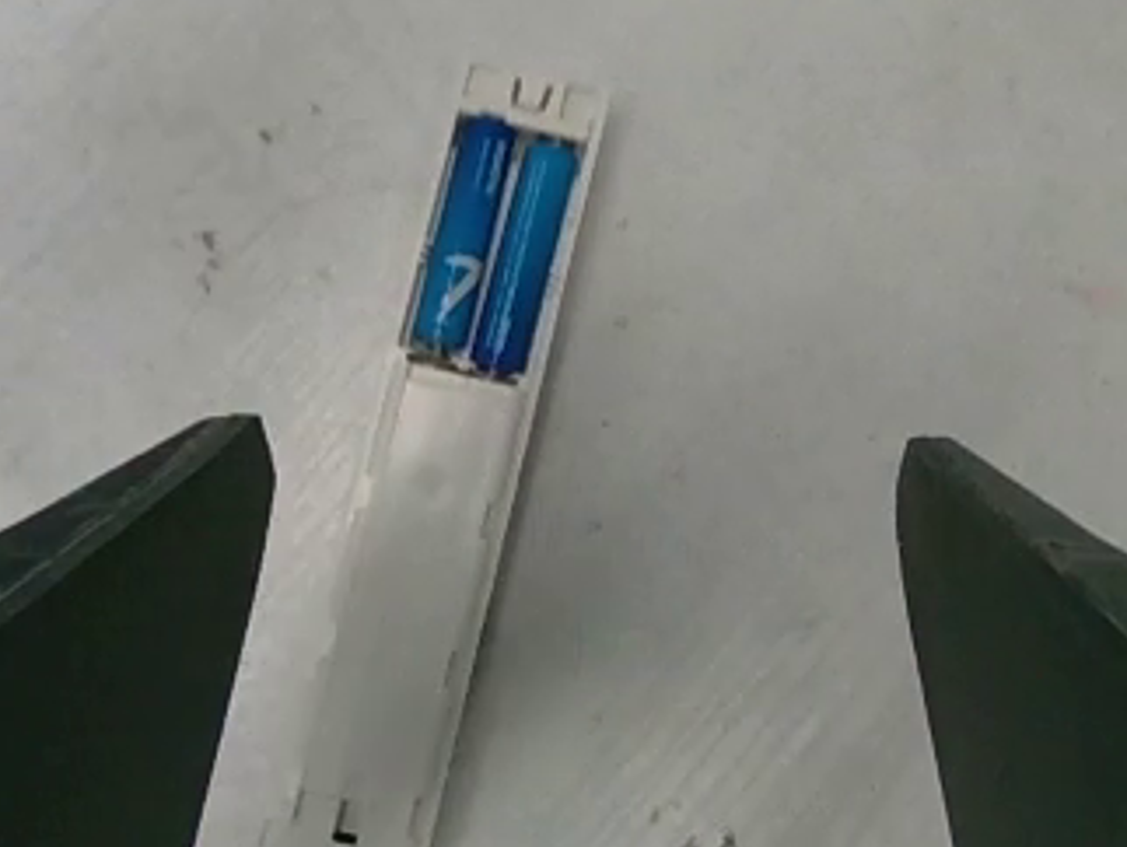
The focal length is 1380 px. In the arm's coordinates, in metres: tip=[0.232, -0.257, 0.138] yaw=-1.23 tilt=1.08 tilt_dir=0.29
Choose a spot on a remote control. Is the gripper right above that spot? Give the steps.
Remote control: at (442, 568)
Where the gripper would land: (544, 508)
Error right in the picture ≈ -0.018 m
Error up in the picture ≈ -0.012 m
Picture right, in the arm's axes = (cos(yaw), sin(yaw)) = (cos(-1.23), sin(-1.23)) = (0.334, -0.942)
Picture up, in the arm's axes = (-sin(yaw), cos(yaw)) = (0.942, 0.334)
Move = error right × picture right + error up × picture up = -0.018 × (0.334, -0.942) + (-0.012) × (0.942, 0.334) = (-0.017, 0.013) m
Target = tip + move = (0.232, -0.257) + (-0.017, 0.013) = (0.215, -0.244) m
Distance to move = √((-0.017)² + 0.013²) = 0.021 m
Lined up (within 0.02 m)? 0.021 ≥ 0.02, so no
